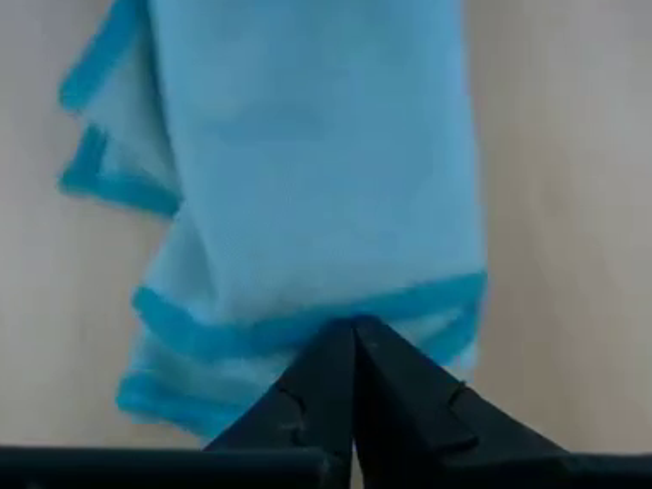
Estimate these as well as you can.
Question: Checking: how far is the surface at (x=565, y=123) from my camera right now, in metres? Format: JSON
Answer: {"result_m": 0.168}

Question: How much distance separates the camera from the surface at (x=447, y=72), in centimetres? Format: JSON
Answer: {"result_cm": 12.5}

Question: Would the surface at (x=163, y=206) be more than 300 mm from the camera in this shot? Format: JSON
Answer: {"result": false}

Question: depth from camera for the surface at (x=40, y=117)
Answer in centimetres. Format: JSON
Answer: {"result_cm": 15.3}

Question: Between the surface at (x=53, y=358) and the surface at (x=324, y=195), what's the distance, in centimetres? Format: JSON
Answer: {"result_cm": 8.2}

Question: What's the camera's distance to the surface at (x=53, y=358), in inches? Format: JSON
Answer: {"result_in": 5.4}

